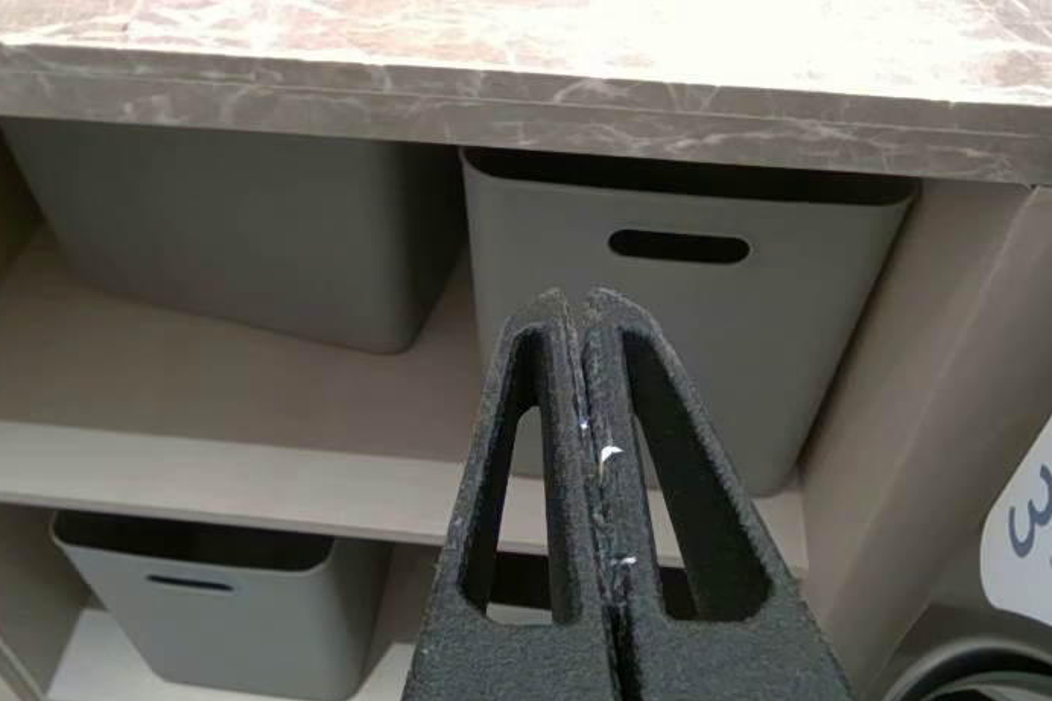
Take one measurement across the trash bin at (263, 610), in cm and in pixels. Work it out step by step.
True span ≈ 27.2 cm
Opposite edges: (95, 591), (374, 624)
Span in the image = √((374 − 95)² + (624 − 591)²) = 281 px
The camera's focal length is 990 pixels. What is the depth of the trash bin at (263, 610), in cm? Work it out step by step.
Depth = focal length × true span ÷ span in the image = 990 × 27.2 ÷ 281 = 95.8 cm
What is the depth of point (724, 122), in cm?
40.2
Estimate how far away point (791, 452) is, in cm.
71.8
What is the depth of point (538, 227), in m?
0.574
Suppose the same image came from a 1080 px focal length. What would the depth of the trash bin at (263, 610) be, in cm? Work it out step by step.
Depth = focal length × true span ÷ span in the image = 1080 × 27.2 ÷ 281 = 104.5 cm
